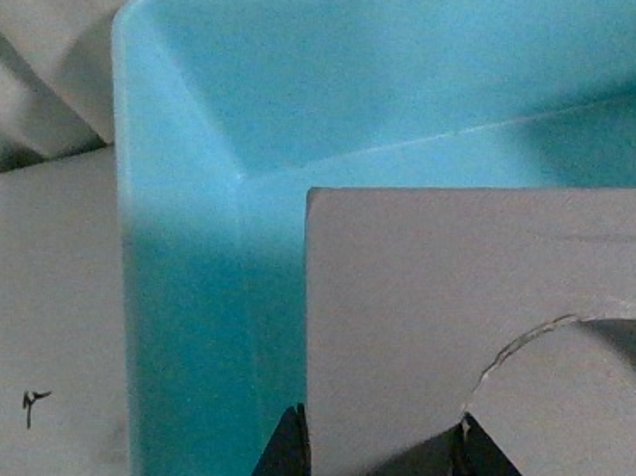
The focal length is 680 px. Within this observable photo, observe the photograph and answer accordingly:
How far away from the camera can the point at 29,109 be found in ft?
0.902

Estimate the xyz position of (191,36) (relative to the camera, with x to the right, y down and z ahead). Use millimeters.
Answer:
(-40, -64, 219)

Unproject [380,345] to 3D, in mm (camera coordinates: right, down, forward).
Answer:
(8, 15, 92)

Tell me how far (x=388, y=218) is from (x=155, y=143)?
0.125 meters

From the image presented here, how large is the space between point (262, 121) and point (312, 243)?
17.4 centimetres

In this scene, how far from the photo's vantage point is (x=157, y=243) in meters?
0.187

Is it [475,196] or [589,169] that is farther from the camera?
[589,169]

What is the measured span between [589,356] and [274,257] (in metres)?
0.179

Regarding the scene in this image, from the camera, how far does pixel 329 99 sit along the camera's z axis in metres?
0.258

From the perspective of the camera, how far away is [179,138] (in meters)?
0.225

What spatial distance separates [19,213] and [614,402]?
0.908 feet

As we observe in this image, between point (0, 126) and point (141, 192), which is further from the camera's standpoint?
point (0, 126)

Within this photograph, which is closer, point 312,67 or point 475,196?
point 475,196

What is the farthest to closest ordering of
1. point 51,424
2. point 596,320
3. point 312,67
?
1. point 51,424
2. point 312,67
3. point 596,320

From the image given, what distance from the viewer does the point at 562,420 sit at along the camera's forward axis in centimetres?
10.2

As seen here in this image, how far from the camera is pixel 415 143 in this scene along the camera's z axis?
0.289 metres

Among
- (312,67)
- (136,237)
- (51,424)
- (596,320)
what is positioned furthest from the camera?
(51,424)

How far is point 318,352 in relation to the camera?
0.092 m

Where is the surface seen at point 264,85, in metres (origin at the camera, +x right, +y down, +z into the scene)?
(-0.019, -0.054, 0.245)

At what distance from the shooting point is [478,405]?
102mm

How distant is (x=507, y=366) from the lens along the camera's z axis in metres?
0.103

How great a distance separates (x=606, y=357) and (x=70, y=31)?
0.195m
